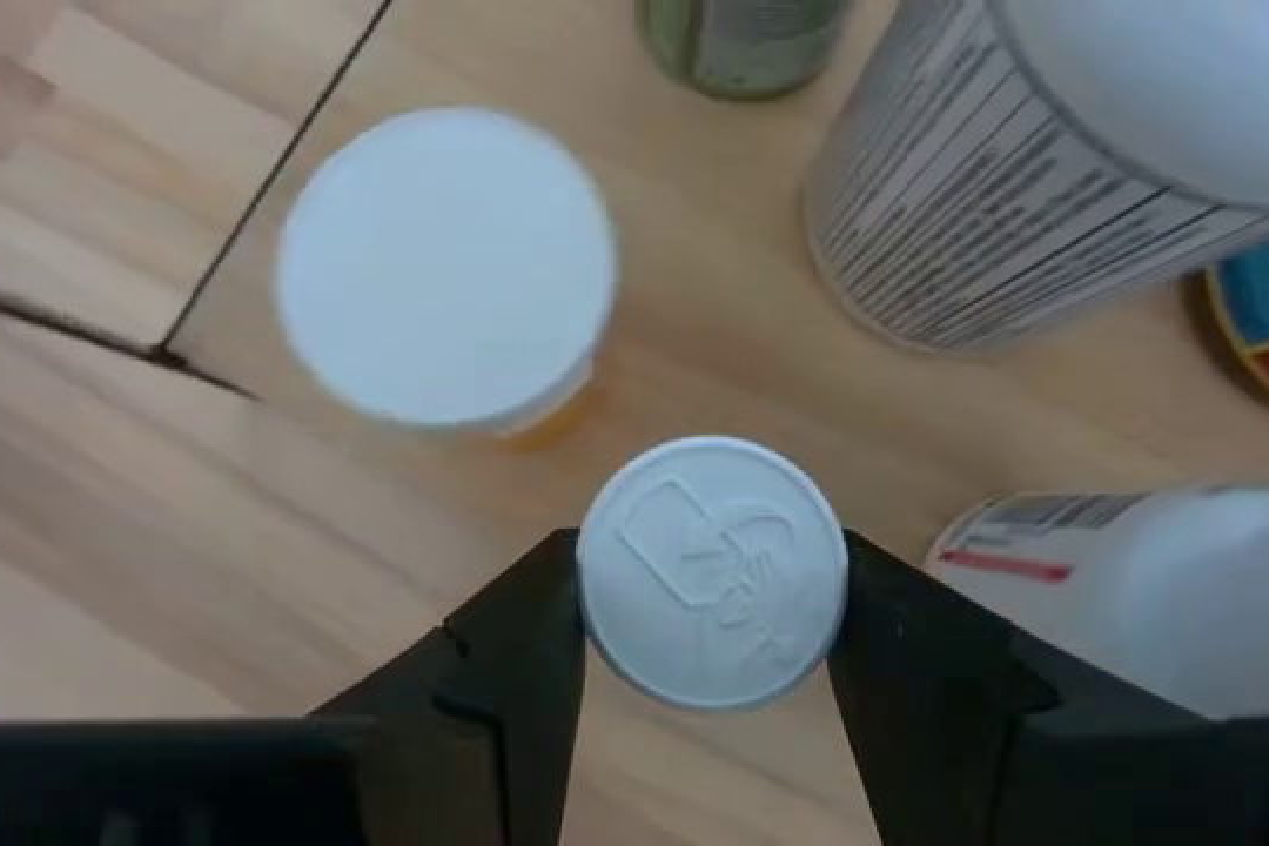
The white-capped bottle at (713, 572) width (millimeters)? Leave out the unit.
33

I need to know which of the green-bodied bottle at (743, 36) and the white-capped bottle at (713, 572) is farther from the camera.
green-bodied bottle

